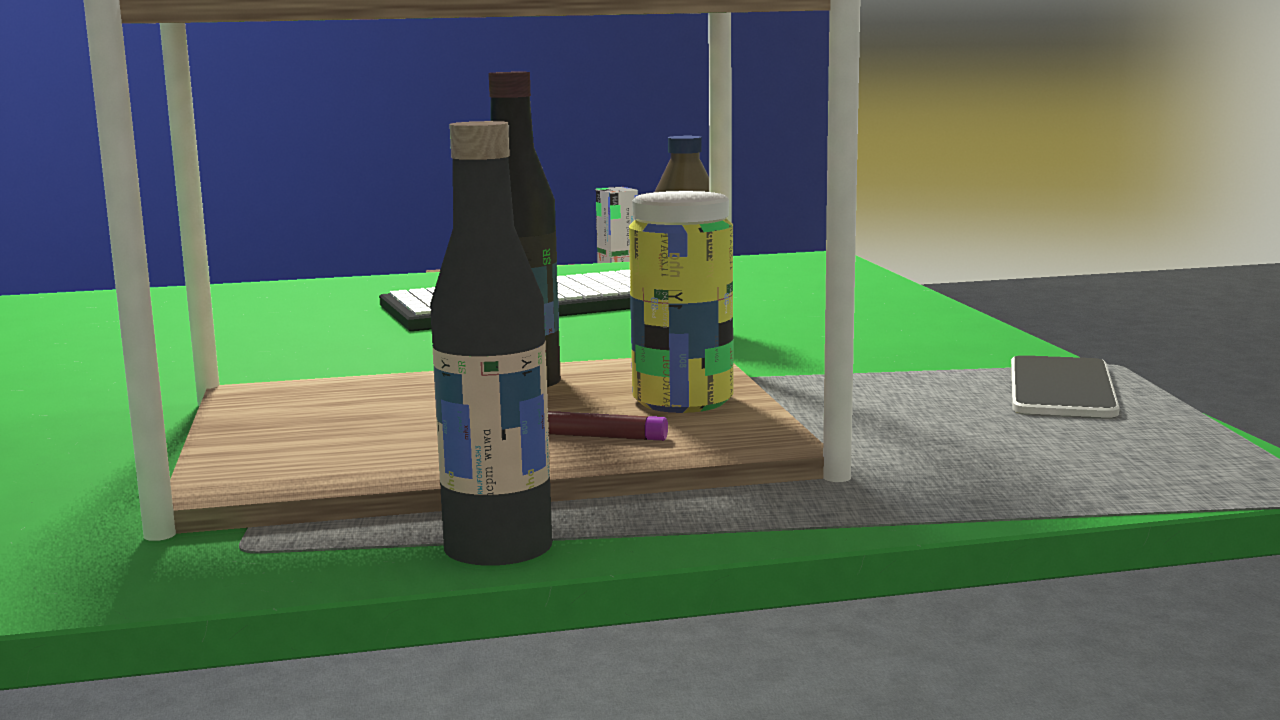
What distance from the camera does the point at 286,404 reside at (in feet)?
3.29

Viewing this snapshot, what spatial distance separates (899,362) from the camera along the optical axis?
1.15m

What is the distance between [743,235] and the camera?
542.6cm

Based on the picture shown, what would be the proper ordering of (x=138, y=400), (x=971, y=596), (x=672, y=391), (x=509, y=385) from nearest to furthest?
1. (x=509, y=385)
2. (x=138, y=400)
3. (x=672, y=391)
4. (x=971, y=596)

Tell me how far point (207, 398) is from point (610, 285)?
1.642 ft

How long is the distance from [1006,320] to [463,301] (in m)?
4.68

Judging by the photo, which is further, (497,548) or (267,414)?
(267,414)

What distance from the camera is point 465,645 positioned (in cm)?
256.1

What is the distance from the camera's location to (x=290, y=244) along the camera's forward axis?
3.73 metres

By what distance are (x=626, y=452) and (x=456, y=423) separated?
18.0 centimetres

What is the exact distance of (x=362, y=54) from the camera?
12.567 feet

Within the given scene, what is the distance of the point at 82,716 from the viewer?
91.52 inches

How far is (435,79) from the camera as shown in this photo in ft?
13.30

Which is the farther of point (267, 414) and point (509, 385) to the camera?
point (267, 414)

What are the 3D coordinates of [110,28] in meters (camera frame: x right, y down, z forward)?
(-0.274, -0.172, 0.716)

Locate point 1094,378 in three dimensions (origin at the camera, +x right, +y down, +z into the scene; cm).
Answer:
(34.7, 1.4, 105.5)

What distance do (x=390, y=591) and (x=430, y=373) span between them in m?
0.39
